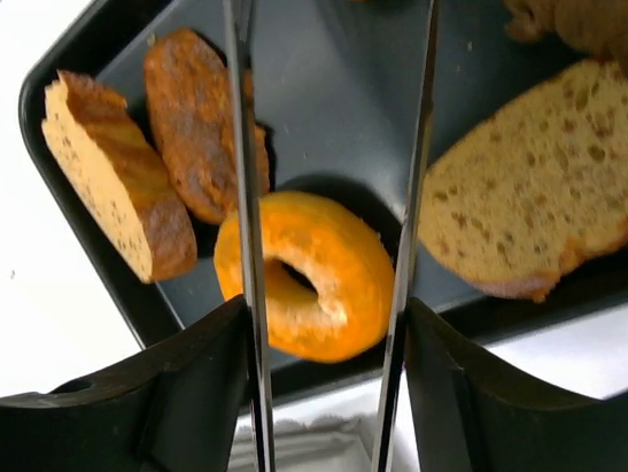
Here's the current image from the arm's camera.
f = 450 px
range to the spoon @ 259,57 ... Spoon not visible
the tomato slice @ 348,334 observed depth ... No tomato slice in this image
